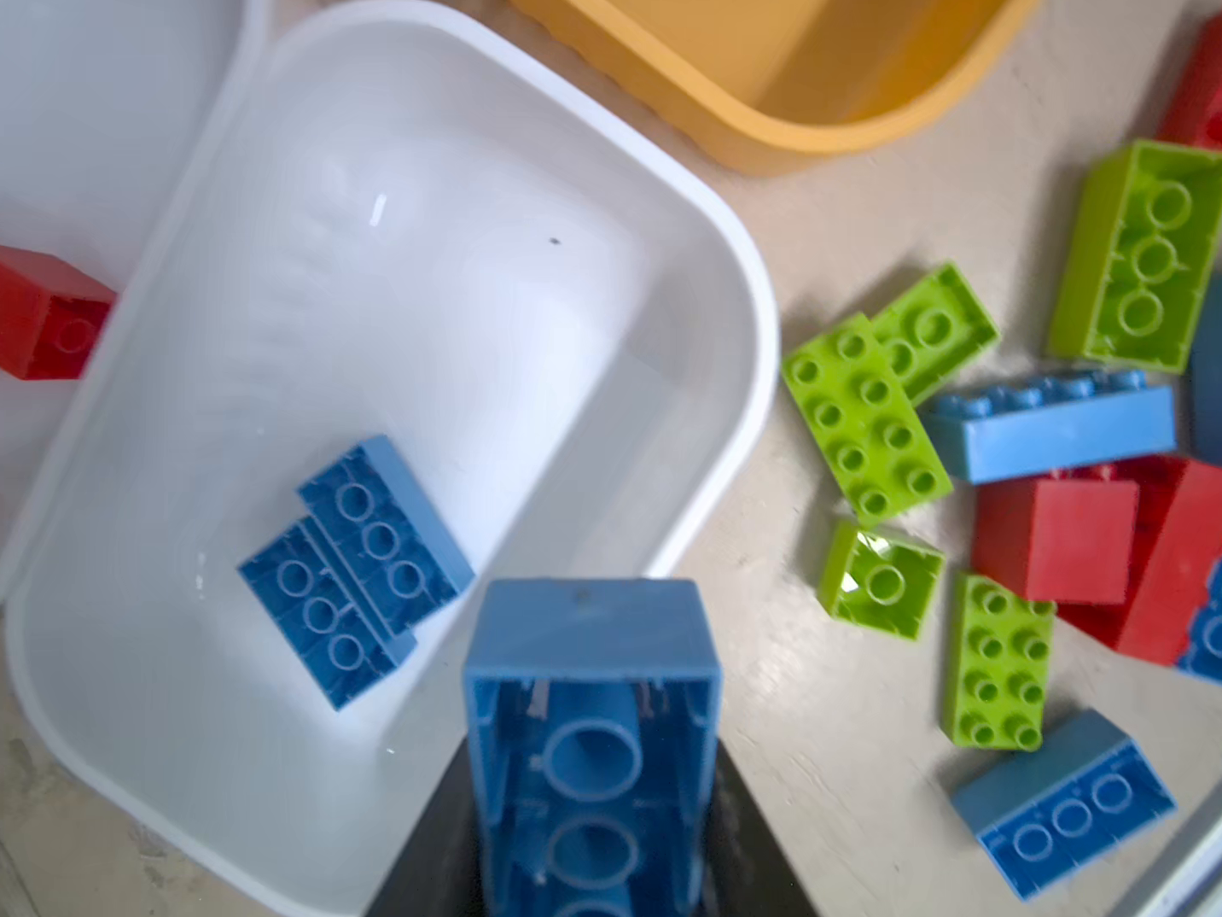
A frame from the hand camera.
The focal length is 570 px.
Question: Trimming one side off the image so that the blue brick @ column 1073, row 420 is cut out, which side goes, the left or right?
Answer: right

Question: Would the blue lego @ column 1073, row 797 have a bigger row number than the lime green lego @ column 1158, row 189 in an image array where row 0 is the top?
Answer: yes

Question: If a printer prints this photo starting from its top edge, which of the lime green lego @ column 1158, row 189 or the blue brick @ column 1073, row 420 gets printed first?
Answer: the lime green lego

